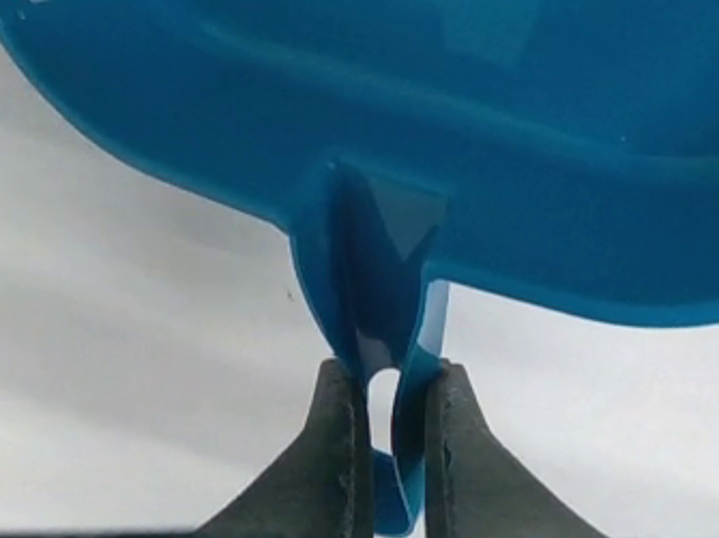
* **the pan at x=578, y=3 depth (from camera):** 11.8 centimetres
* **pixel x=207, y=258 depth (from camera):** 18.5 centimetres
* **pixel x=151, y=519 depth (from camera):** 33.0 centimetres
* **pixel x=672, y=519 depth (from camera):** 23.1 centimetres
